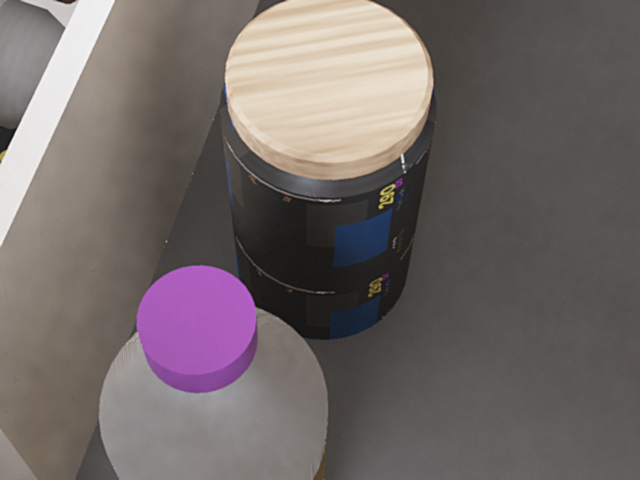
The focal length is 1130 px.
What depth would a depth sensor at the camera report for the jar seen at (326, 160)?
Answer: ~0.38 meters
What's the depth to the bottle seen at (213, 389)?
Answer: ~0.29 meters
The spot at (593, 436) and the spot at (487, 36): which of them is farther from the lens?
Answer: The spot at (487, 36)
